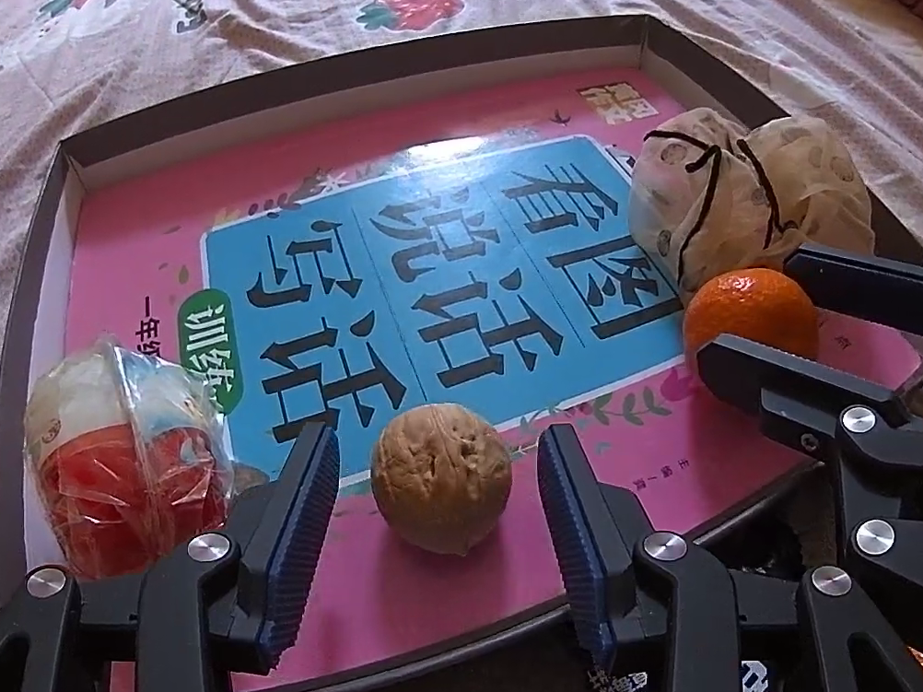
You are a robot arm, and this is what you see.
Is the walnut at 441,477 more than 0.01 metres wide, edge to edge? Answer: yes
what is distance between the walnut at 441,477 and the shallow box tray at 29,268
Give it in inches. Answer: Straight line: 6.3 inches.
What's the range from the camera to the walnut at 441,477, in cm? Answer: Somewhere near 11.4 centimetres.
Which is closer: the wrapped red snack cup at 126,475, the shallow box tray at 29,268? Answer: I'd say the wrapped red snack cup.
